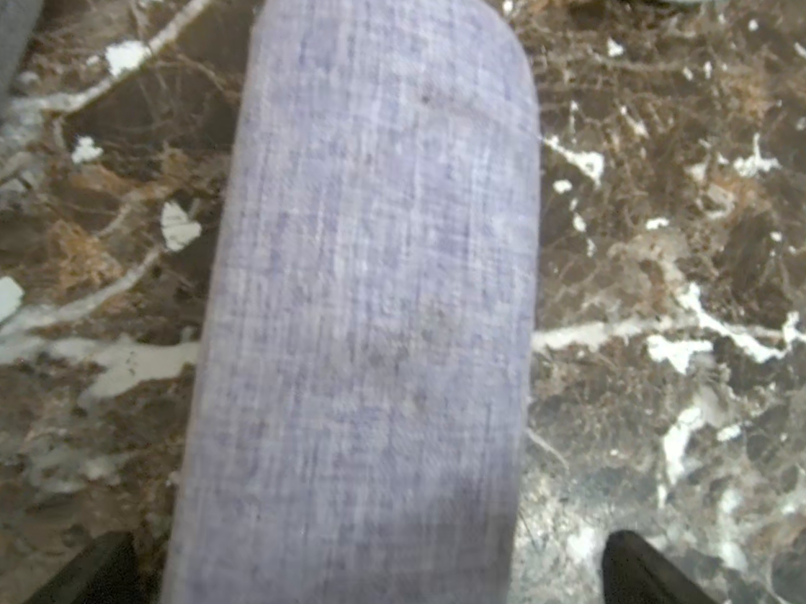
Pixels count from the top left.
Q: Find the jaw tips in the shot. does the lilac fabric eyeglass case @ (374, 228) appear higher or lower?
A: Higher
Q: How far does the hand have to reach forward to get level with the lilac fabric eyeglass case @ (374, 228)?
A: Around 15 millimetres
